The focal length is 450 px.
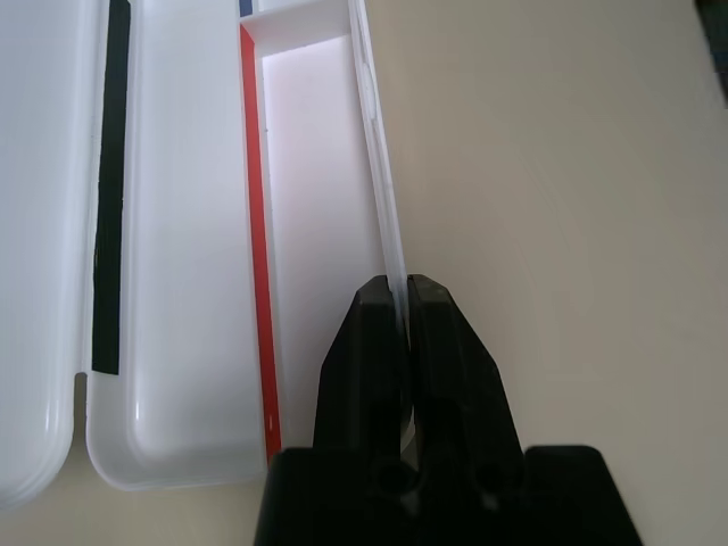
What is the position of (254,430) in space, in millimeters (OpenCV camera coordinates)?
(-37, 52, 149)

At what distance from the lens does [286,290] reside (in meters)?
0.16

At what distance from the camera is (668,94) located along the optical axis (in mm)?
170

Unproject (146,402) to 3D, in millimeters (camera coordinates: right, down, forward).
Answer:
(-74, 43, 151)

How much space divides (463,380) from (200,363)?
104 millimetres

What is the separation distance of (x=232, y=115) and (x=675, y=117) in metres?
0.17

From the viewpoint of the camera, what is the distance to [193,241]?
16.6 centimetres

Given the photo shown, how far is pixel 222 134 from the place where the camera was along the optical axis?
0.17m

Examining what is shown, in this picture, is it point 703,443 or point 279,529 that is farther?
point 703,443

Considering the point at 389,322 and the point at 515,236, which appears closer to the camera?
the point at 389,322

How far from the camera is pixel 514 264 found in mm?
169

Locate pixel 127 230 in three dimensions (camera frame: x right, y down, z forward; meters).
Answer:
(-0.089, -0.017, 0.168)

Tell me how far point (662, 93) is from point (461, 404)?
16.6 centimetres

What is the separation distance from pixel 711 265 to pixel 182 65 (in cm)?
21.6

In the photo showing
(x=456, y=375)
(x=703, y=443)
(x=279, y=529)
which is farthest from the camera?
(x=703, y=443)

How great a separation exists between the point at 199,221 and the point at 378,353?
106mm

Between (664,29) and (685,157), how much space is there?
0.178 feet

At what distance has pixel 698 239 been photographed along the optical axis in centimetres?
15.8

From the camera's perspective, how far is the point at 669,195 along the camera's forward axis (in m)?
0.16

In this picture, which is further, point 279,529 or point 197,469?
point 197,469

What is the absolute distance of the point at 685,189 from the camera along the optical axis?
6.40 inches

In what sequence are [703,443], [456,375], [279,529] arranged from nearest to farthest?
[279,529], [456,375], [703,443]

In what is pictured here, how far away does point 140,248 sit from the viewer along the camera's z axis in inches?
6.55
